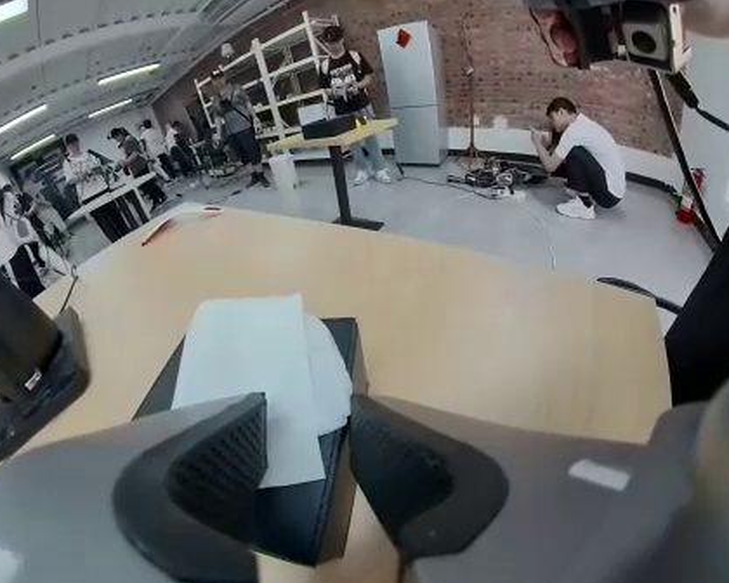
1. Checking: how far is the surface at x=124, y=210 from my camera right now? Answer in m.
1.67
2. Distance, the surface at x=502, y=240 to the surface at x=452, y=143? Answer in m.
1.96
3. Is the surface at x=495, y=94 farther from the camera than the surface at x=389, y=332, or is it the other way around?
surface at x=495, y=94
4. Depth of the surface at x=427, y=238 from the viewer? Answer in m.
1.73
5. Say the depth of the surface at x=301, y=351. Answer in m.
0.12
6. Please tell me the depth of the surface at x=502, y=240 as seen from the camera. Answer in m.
1.62
